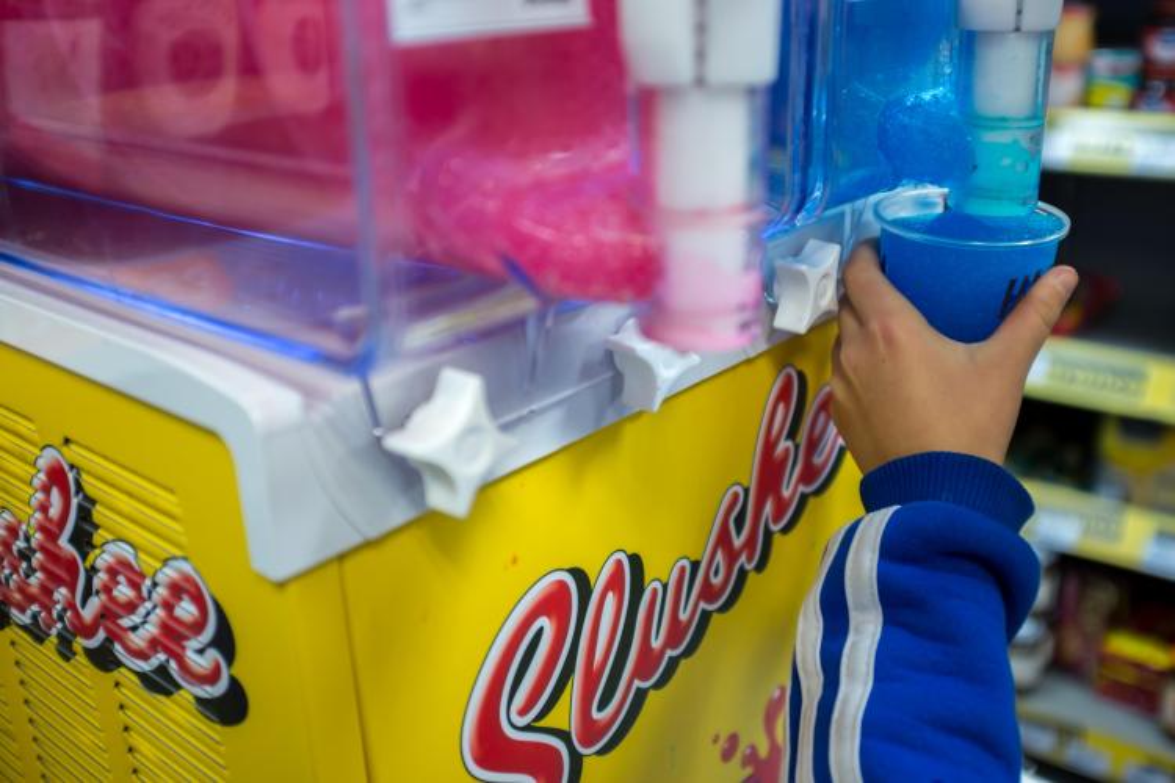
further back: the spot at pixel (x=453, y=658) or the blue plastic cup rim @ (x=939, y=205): the blue plastic cup rim @ (x=939, y=205)
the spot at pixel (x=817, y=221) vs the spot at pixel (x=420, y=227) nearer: the spot at pixel (x=420, y=227)
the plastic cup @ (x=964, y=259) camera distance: 61.5 centimeters
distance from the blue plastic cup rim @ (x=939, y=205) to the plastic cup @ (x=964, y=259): 8.5 centimeters
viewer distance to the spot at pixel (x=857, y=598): 58.9 centimeters
